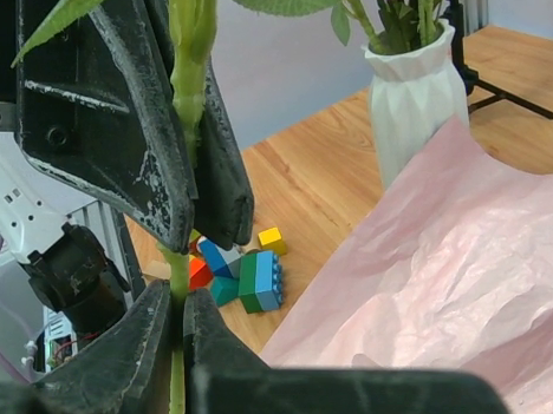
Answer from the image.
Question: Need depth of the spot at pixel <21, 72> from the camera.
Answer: Somewhere near 0.139 m.

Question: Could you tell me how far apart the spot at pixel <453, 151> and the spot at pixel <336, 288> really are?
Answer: approx 0.152 m

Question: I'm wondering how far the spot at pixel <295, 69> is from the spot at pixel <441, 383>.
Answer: That's roughly 0.890 m.

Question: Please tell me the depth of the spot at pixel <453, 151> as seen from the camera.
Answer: The depth is 0.458 m.

